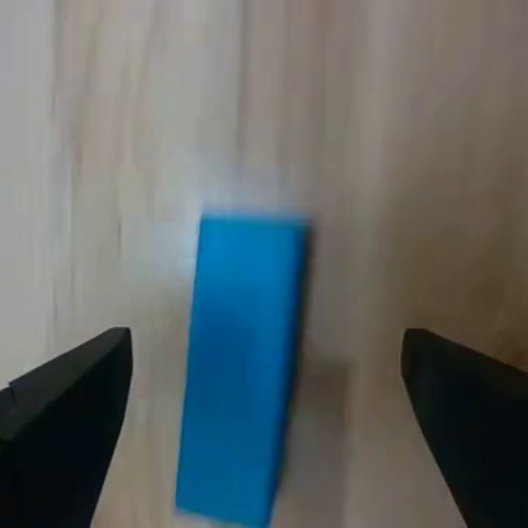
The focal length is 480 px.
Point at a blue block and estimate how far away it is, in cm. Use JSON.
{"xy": [250, 250], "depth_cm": 11.0}
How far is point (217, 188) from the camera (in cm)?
12.5
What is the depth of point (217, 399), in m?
0.114
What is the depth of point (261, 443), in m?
0.112
